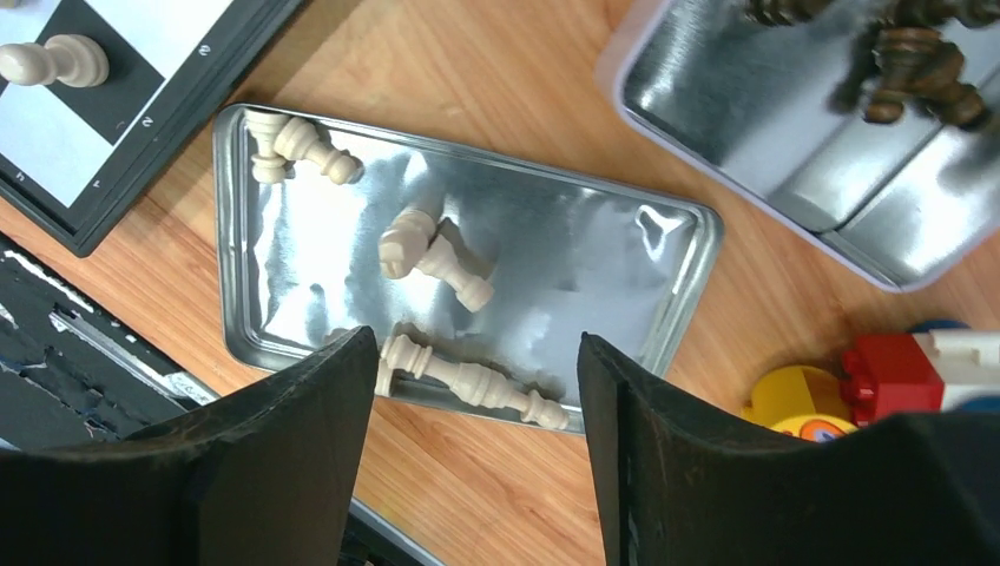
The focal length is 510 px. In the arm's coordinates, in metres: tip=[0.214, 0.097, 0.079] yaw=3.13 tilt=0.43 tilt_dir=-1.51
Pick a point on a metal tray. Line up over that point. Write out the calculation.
Metal tray: at (598, 248)
Spot straight below the gripper: (488, 253)
Offset right in the picture ≈ 0.044 m
Offset up in the picture ≈ 0.003 m
Picture right, in the arm's axes = (cos(yaw), sin(yaw)) = (cos(3.13), sin(3.13)) = (-1.000, 0.012)
Picture up, in the arm's axes = (-sin(yaw), cos(yaw)) = (-0.012, -1.000)
Move = offset right · picture right + offset up · picture up = 0.044 · (-1.000, 0.012) + 0.003 · (-0.012, -1.000) = (-0.044, -0.002) m
Target = tip + move = (0.214, 0.097) + (-0.044, -0.002) = (0.170, 0.095) m
Distance to move = √((-0.044)² + (-0.002)²) = 0.044 m
Lined up before moving (within 0.02 m)? 0.044 ≥ 0.02, so no
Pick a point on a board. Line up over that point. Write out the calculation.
Board: at (92, 140)
Spot straight below the gripper: (488, 253)
Offset right in the picture ≈ -0.141 m
Offset up in the picture ≈ 0.051 m
Picture right, in the arm's axes = (cos(yaw), sin(yaw)) = (cos(3.13), sin(3.13)) = (-1.000, 0.012)
Picture up, in the arm's axes = (-sin(yaw), cos(yaw)) = (-0.012, -1.000)
Move = offset right · picture right + offset up · picture up = -0.141 · (-1.000, 0.012) + 0.051 · (-0.012, -1.000) = (0.140, -0.053) m
Target = tip + move = (0.214, 0.097) + (0.140, -0.053) = (0.354, 0.044) m
Distance to move = √(0.140² + (-0.053)²) = 0.150 m
Lined up before moving (within 0.02 m)? 0.150 ≥ 0.02, so no
